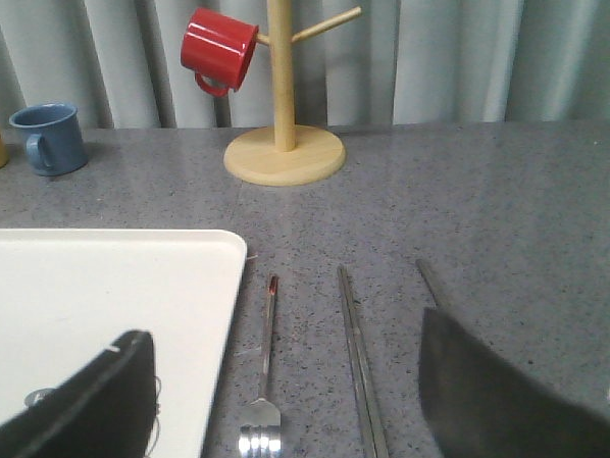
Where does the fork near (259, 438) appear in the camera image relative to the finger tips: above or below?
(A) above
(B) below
(B) below

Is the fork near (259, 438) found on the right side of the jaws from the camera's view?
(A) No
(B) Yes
(A) No

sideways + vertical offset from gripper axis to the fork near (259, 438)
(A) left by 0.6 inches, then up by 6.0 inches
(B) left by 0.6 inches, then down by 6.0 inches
(B) left by 0.6 inches, then down by 6.0 inches

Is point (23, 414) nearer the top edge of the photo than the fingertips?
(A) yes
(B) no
(B) no

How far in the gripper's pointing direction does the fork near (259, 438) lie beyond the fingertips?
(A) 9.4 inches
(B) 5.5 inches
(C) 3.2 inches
(B) 5.5 inches

